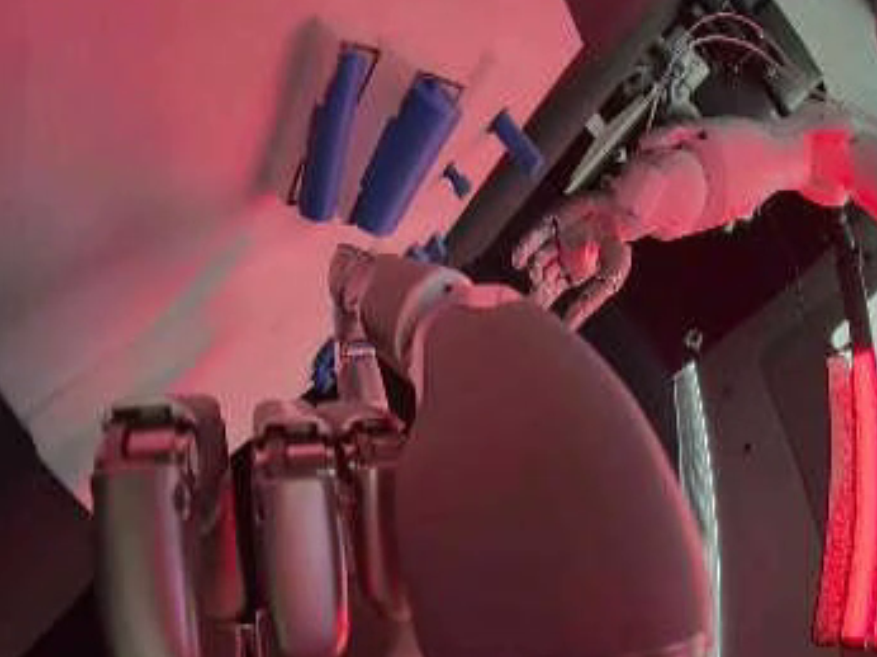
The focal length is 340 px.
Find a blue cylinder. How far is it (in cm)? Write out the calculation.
Position in the image: (411, 140)
Endpoints: (363, 226), (443, 85)
Apparent size = √((443 - 363)² + (226 - 85)²) = 162 px
Real size ≈ 6.1 cm
Depth = focal length · real size / apparent size = 340 · 6.1 / 162 = 12.8 cm
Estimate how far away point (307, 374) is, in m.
0.33
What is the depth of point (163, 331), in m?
0.12
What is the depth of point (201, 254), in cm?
11.5
